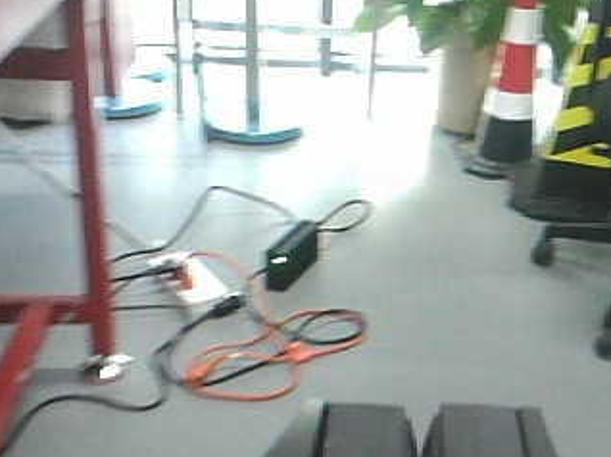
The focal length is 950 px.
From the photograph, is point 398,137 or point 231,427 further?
point 398,137

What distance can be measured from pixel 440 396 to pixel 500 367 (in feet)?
0.50

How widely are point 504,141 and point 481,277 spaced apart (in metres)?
0.64

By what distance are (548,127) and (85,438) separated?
1618 mm

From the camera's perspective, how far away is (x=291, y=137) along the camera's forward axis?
8.909 ft

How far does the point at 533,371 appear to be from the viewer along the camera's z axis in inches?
66.36

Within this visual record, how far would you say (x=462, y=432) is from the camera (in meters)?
0.11

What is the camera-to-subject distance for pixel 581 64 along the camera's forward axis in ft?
7.14

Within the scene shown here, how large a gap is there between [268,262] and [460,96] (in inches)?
43.40

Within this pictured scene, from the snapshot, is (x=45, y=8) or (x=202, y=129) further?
(x=202, y=129)

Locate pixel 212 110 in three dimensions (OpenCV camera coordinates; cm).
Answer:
(-26.7, -34.5, 282.7)

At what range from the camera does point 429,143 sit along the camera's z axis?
2.74 meters

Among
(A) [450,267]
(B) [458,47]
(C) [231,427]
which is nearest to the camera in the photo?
(C) [231,427]

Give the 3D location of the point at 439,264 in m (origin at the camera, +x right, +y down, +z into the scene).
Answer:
(0.292, 0.076, 2.049)

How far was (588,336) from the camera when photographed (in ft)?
5.90

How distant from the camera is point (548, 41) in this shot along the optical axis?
245.8cm

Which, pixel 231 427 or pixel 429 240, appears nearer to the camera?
pixel 231 427

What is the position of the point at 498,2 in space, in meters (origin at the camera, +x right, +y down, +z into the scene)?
(0.504, -0.589, 2.459)

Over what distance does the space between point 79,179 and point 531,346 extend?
0.87 metres

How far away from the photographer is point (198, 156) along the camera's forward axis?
255.9 centimetres

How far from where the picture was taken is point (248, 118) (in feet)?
8.85

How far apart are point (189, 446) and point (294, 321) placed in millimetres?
408

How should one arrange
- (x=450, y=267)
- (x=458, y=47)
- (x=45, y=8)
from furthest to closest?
(x=458, y=47), (x=450, y=267), (x=45, y=8)
